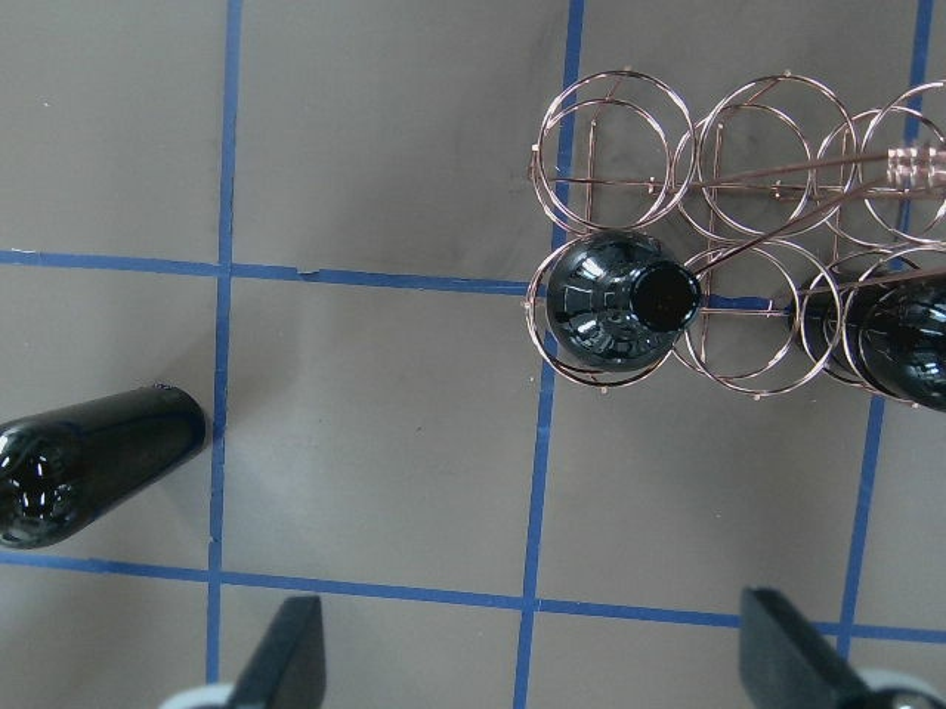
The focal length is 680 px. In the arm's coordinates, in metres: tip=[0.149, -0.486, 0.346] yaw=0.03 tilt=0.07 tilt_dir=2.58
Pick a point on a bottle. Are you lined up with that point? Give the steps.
Bottle: pixel (74, 461)
Spot straight below the gripper: (522, 408)
Offset right in the image ≈ -0.240 m
Offset up in the image ≈ -0.007 m
Image right, in the arm's axes = (cos(yaw), sin(yaw)) = (cos(0.03), sin(0.03)) = (1.000, 0.030)
Image up, in the arm's axes = (-sin(yaw), cos(yaw)) = (-0.030, 1.000)
Move = offset right × image right + offset up × image up = -0.240 × (1.000, 0.030) + (-0.007) × (-0.030, 1.000) = (-0.240, -0.014) m
New position = tip + move = (0.149, -0.486) + (-0.240, -0.014) = (-0.091, -0.500) m
Length of the move = √((-0.240)² + (-0.014)²) = 0.240 m
Lined up (within 0.02 m)? 0.240 ≥ 0.02, so no
